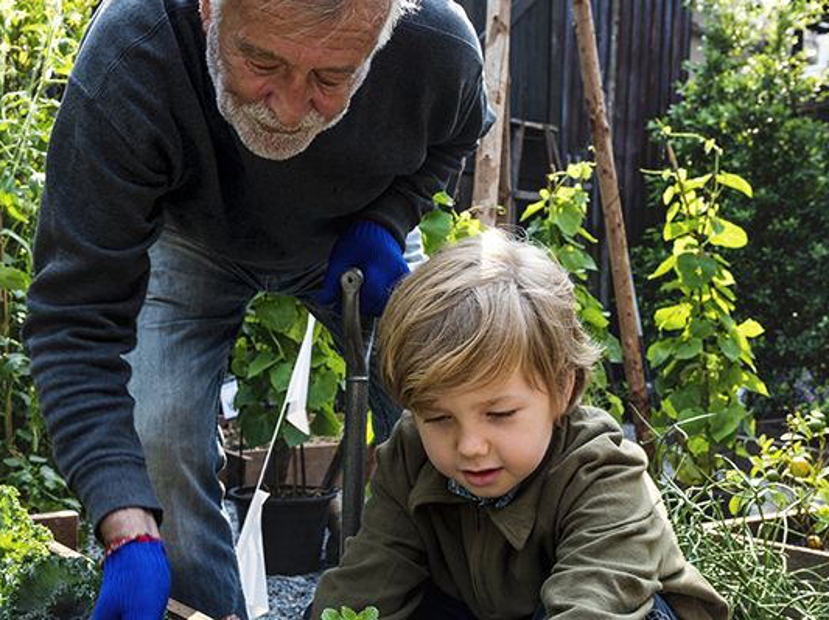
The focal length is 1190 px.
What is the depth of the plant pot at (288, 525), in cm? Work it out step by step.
Endpoints: (226, 495), (336, 495)
True size ≈ 29.5 cm
Apparent size = 336 - 226 = 110 px
Depth = focal length × true size / apparent size = 1190 × 29.5 / 110 = 319.1 cm
